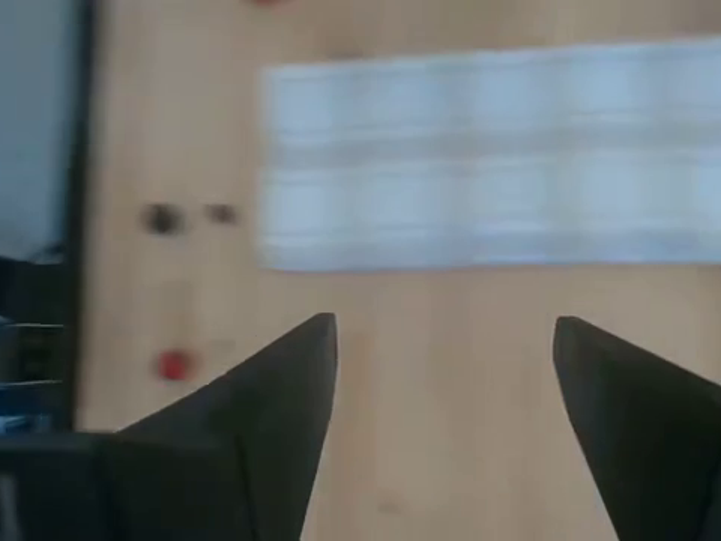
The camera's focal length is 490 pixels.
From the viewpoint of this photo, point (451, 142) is 349 mm away.
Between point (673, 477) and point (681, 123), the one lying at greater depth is point (681, 123).
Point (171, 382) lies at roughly 387 mm from the camera.
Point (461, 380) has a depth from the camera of 341 mm.
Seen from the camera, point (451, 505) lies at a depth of 331 mm.
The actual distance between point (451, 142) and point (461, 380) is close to 173 mm.
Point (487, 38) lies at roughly 369 mm from the camera.
